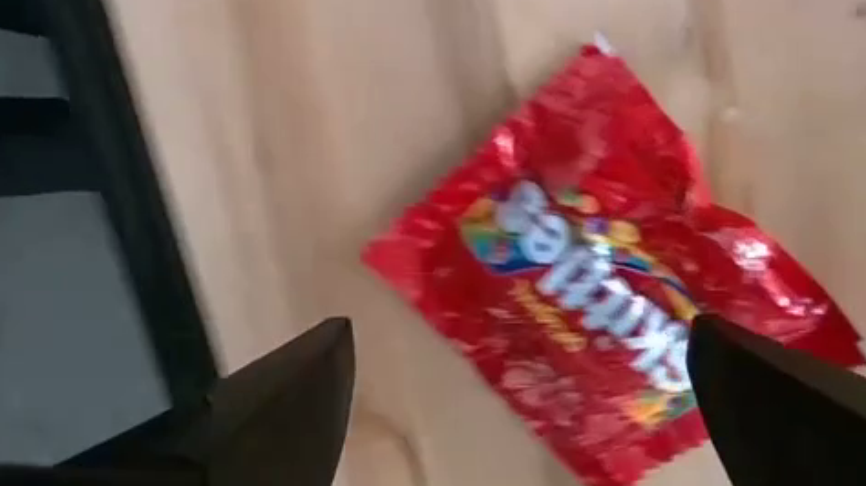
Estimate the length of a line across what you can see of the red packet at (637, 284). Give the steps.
Real size ≈ 6.6 cm
Edges: (507, 403), (724, 206)
Size in the image = √((724 - 507)² + (403 - 206)²) = 293 px
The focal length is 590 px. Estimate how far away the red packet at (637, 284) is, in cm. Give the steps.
Depth = focal length × real size / size in the image = 590 × 6.6 / 293 = 13.3 cm
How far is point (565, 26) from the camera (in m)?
0.12
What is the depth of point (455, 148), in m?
0.14
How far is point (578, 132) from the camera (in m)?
0.12
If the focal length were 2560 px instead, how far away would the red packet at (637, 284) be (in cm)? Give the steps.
Depth = focal length × real size / size in the image = 2560 × 6.6 / 293 = 57.7 cm
